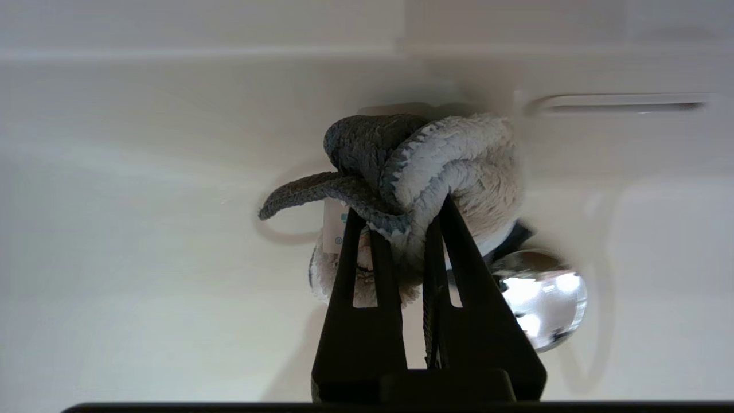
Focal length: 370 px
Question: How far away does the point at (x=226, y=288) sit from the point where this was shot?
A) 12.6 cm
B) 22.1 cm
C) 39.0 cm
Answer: B

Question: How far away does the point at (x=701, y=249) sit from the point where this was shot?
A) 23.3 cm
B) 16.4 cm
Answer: A

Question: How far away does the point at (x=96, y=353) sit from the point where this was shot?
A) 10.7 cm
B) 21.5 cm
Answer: B

